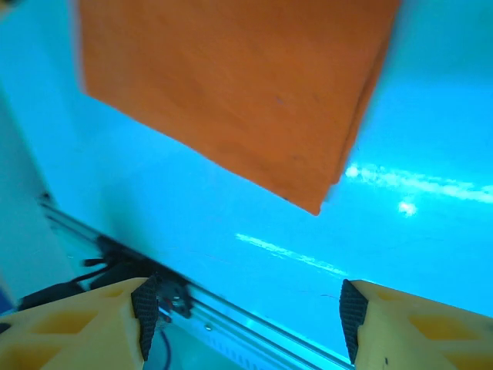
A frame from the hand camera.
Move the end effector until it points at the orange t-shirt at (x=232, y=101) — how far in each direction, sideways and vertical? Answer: 1.1cm to the left, 3.1cm up
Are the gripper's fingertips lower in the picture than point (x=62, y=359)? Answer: no
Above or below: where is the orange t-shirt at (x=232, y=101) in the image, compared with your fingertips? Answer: above
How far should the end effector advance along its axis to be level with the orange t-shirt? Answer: 13.6cm
